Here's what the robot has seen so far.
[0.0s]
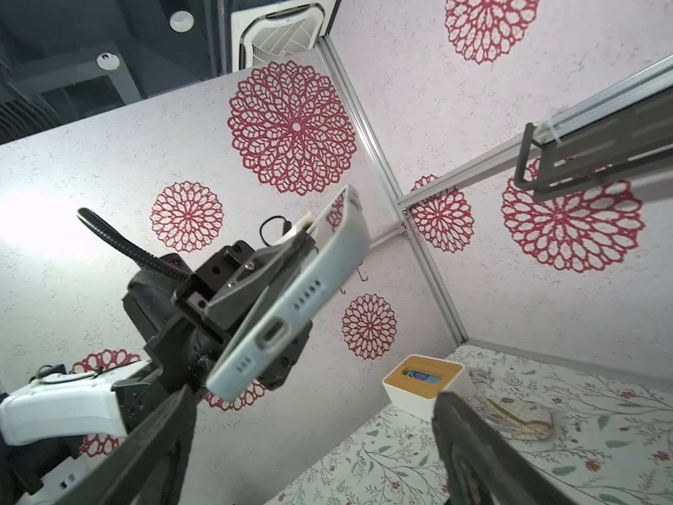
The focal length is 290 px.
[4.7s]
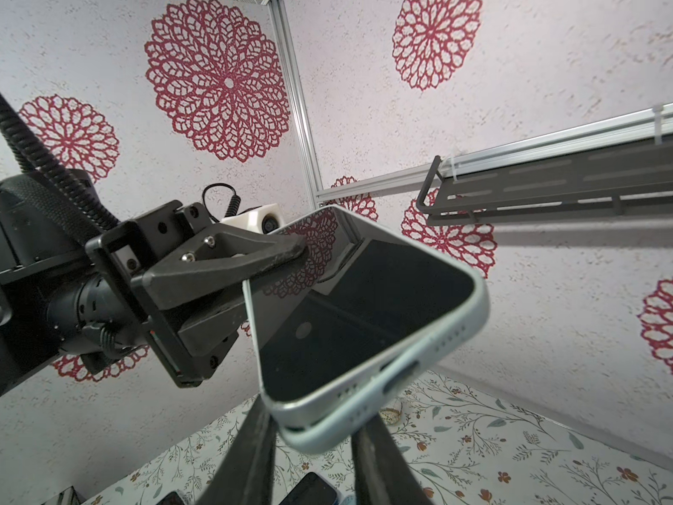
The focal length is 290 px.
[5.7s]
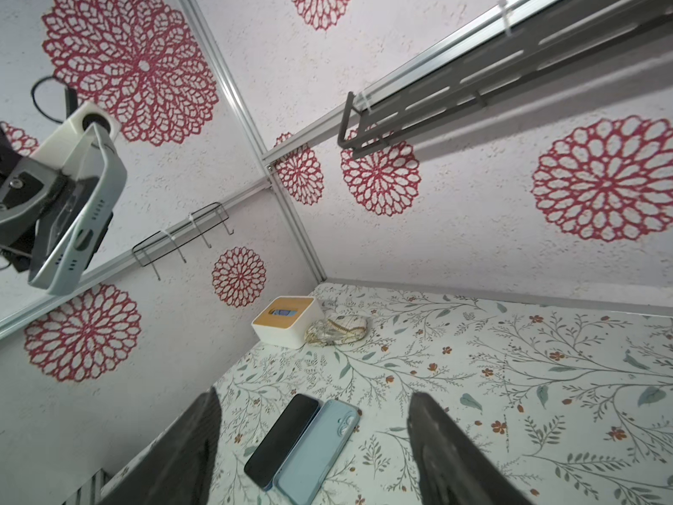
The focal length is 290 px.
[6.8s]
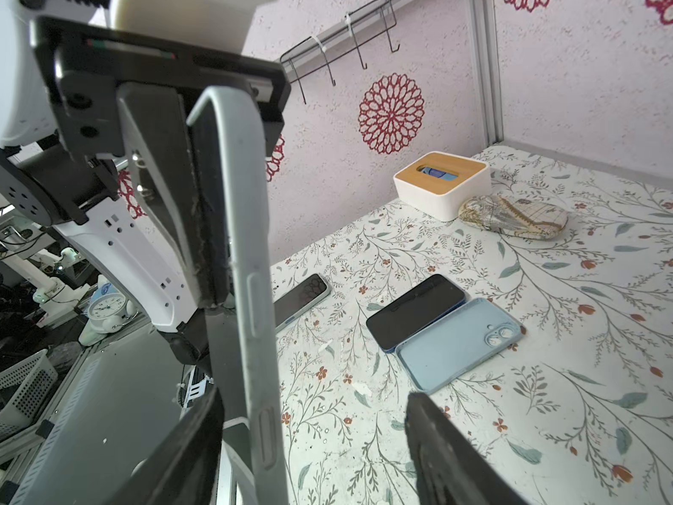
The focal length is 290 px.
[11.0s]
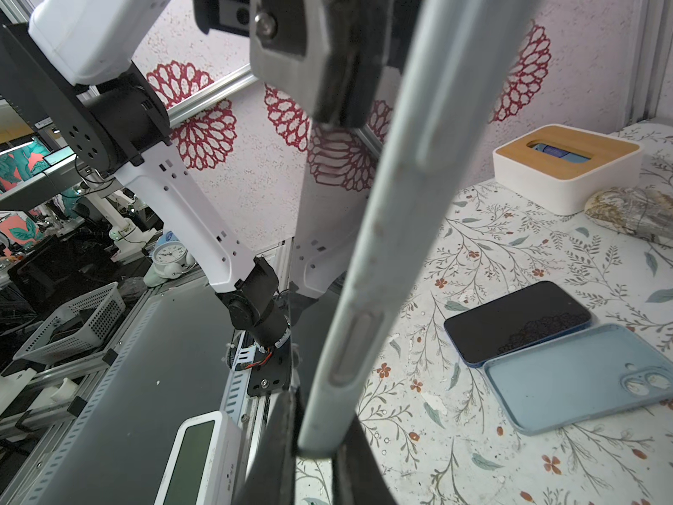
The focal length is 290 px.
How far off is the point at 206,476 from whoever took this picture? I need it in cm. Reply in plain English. The camera is separated from the point at 206,476 by 31.8cm.
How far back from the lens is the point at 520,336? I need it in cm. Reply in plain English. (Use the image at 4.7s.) Seen from the camera, the point at 520,336 lies at a depth of 55.4cm.
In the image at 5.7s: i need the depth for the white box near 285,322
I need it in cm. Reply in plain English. The white box near 285,322 has a depth from the camera of 70.3cm.
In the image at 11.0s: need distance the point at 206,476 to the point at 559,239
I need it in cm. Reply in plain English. In the real scene, the point at 206,476 and the point at 559,239 are separated by 55.5cm, point to point.
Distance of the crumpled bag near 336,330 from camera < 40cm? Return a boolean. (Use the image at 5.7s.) False
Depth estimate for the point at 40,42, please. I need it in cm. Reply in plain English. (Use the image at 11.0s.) Judging by eye, the point at 40,42 is 22.4cm from the camera.
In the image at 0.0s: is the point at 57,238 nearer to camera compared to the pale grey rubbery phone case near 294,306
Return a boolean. False
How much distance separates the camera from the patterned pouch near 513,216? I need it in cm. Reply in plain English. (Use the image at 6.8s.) The distance between the lens and the patterned pouch near 513,216 is 48.4cm.
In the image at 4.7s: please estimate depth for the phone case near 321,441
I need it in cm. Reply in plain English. The phone case near 321,441 appears at a camera distance of 6.7cm.
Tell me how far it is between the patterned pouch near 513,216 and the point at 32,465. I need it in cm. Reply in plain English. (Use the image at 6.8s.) The distance of the patterned pouch near 513,216 from the point at 32,465 is about 100.5cm.
